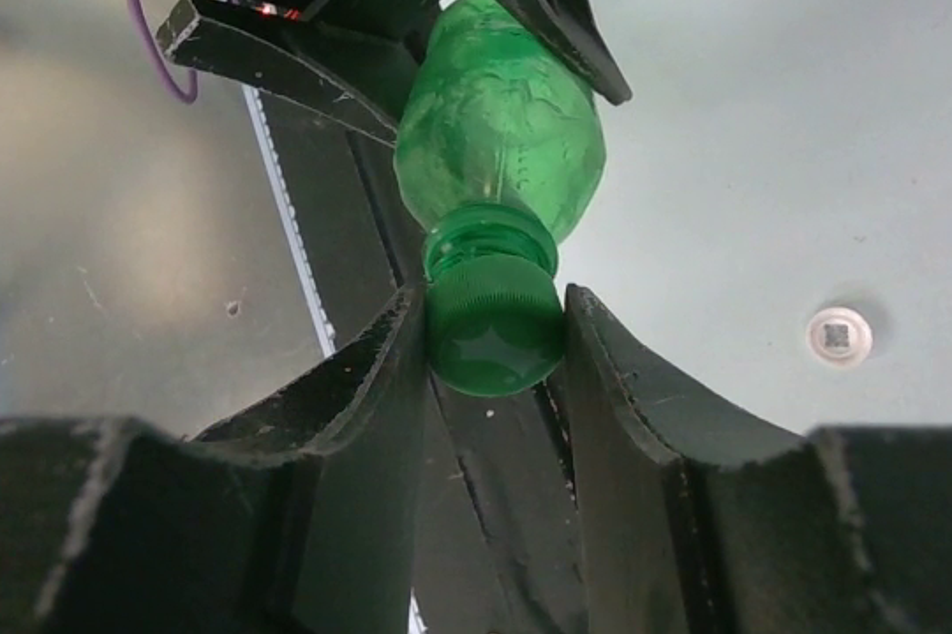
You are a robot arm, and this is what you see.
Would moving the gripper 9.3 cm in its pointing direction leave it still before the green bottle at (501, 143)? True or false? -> False.
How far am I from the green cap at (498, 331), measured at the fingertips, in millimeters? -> About 16 mm straight-line.
